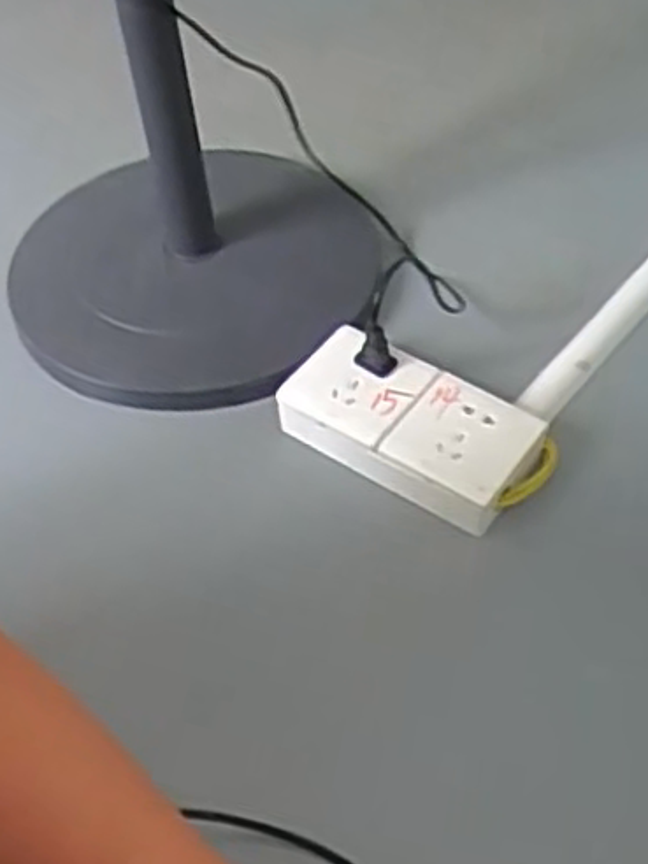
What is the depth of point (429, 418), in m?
0.759
